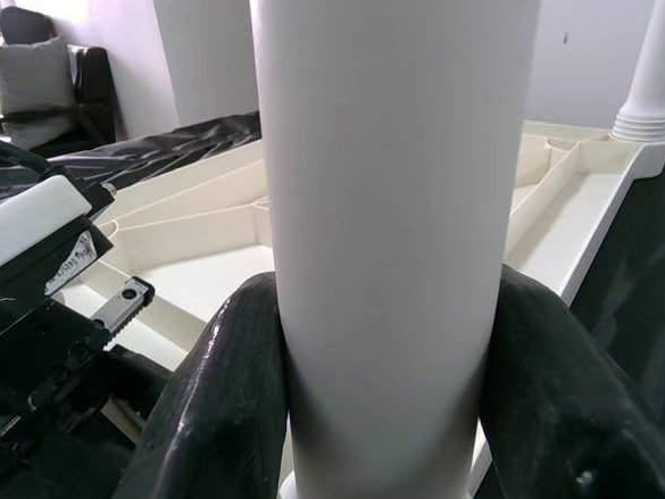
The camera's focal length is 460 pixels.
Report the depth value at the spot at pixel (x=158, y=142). approximately 26.9 in
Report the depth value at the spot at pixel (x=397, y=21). approximately 2.0 in
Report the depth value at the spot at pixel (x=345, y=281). approximately 2.4 in
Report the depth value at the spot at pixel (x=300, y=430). approximately 3.0 in
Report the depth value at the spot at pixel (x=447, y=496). approximately 3.0 in
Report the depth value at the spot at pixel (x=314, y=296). approximately 2.5 in
